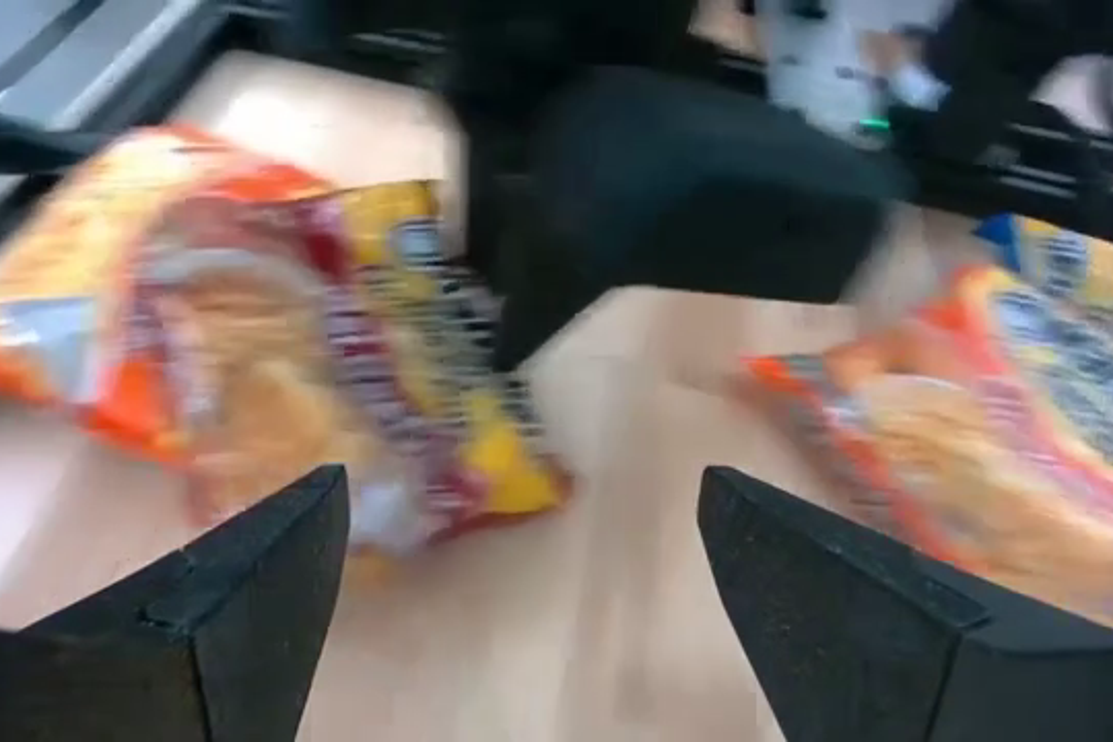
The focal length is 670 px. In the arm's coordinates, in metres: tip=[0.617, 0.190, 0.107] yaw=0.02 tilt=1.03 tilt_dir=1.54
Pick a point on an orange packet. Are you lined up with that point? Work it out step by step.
Orange packet: at (124, 207)
Spot straight below the gripper: (471, 667)
Offset right in the image ≈ -0.120 m
Offset up in the image ≈ 0.125 m
Image right, in the arm's axes = (cos(yaw), sin(yaw)) = (cos(0.02), sin(0.02)) = (1.000, 0.020)
Image up, in the arm's axes = (-sin(yaw), cos(yaw)) = (-0.020, 1.000)
Move = offset right * image right + offset up * image up = -0.120 * (1.000, 0.020) + 0.125 * (-0.020, 1.000) = (-0.122, 0.123) m
Goal = tip + move = (0.617, 0.190) + (-0.122, 0.123) = (0.495, 0.313) m
Distance to move = sqrt((-0.122)^2 + 0.123^2) = 0.173 m
Lined up (within 0.02 m)? 0.173 >= 0.02, so no
